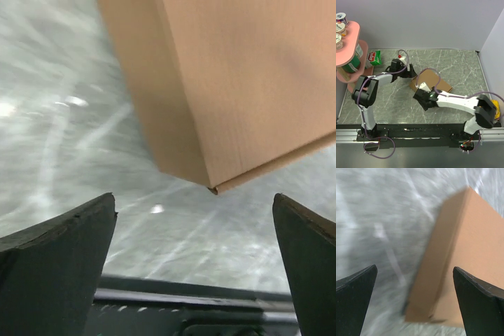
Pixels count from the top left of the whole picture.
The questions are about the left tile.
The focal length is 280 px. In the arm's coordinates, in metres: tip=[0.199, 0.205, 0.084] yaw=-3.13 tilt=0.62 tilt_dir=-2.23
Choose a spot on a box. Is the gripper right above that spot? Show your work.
Box: at (276, 77)
Spot straight below the gripper: (164, 163)
Error right in the picture: about 0.055 m
Error up in the picture: about 0.060 m
Picture right, in the arm's axes = (cos(yaw), sin(yaw)) = (cos(-3.13), sin(-3.13)) = (-1.000, -0.012)
Picture up, in the arm's axes = (-sin(yaw), cos(yaw)) = (0.012, -1.000)
Move = error right * picture right + error up * picture up = 0.055 * (-1.000, -0.012) + 0.060 * (0.012, -1.000) = (-0.054, -0.061) m
Goal = tip + move = (0.199, 0.205) + (-0.054, -0.061) = (0.145, 0.144) m
Distance to move = sqrt((-0.054)^2 + (-0.061)^2) = 0.081 m
Lined up (within 0.02 m)? 0.081 >= 0.02, so no
